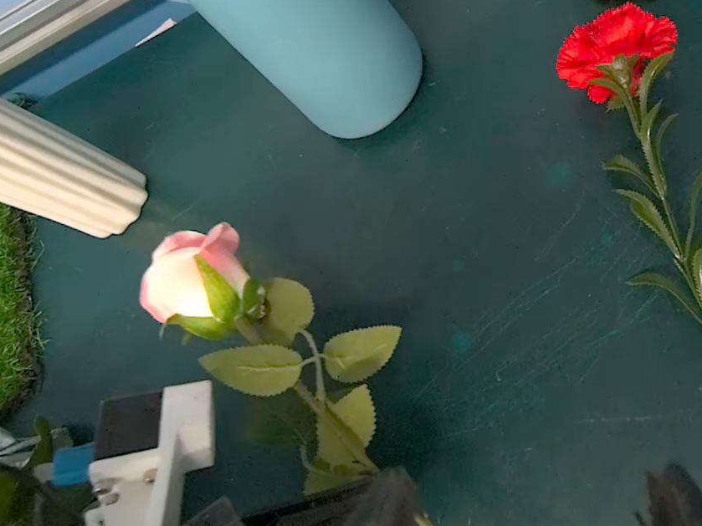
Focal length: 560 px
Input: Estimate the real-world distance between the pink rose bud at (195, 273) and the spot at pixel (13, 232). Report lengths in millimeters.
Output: Roughly 312 mm.
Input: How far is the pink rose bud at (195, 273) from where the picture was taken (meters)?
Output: Roughly 0.358 m.
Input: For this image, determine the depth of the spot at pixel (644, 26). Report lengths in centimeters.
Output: Roughly 29.2 cm.
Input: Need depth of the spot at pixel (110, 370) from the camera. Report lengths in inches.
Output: Roughly 19.5 in.
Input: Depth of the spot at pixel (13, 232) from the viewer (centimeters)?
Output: Roughly 59.8 cm.
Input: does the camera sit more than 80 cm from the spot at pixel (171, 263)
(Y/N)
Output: N.
